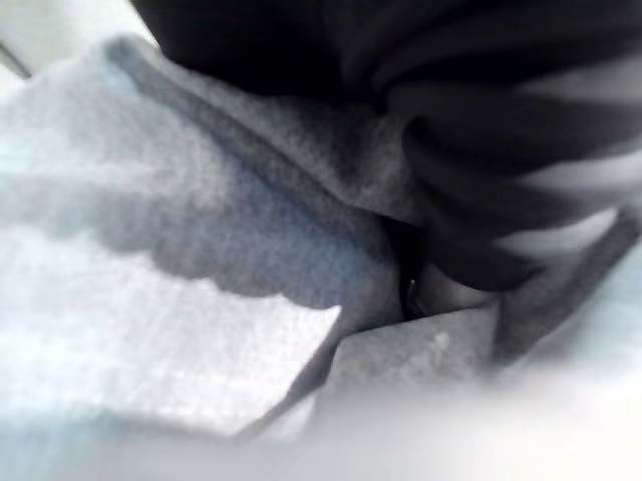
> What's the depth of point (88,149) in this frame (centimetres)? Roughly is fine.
That's 9 centimetres.
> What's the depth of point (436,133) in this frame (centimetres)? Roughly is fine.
That's 6 centimetres.
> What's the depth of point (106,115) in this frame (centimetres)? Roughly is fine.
That's 9 centimetres.
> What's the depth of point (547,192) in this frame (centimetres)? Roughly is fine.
That's 6 centimetres.
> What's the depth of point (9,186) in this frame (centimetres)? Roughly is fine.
That's 8 centimetres.
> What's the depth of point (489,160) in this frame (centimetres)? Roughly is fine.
That's 6 centimetres.
